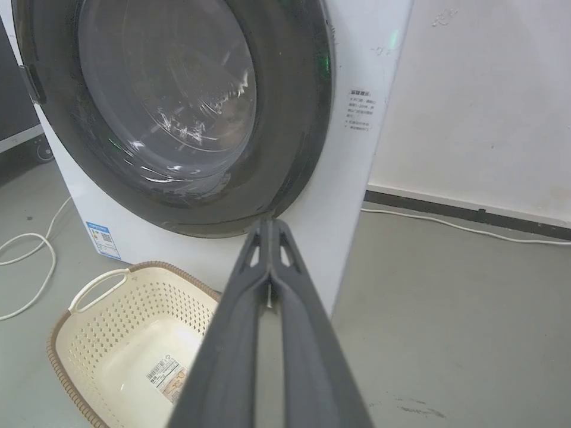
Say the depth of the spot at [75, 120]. 45.8 cm or so.
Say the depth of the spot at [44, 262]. 73.8 cm or so.
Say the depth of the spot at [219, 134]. 46.8 cm or so.
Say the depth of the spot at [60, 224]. 86.6 cm or so.
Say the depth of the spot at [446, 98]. 80.2 cm or so.
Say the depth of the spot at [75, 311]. 46.9 cm or so.
